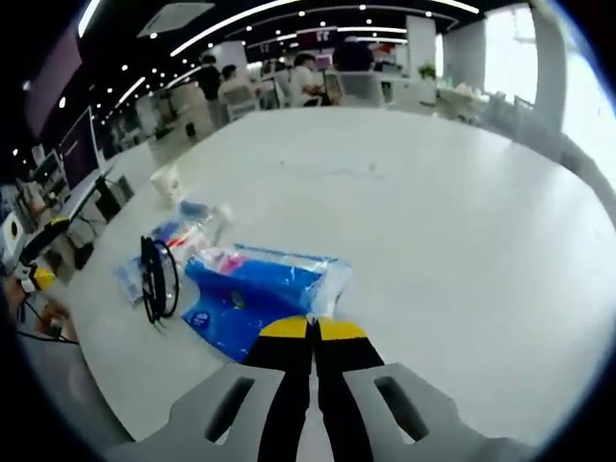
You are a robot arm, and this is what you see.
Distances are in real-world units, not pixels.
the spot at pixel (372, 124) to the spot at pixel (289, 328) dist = 65.8cm
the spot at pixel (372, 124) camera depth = 58.3cm
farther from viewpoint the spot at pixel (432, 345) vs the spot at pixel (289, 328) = The spot at pixel (432, 345)
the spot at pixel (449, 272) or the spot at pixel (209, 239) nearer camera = The spot at pixel (449, 272)
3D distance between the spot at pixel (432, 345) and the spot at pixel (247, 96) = 308.2cm
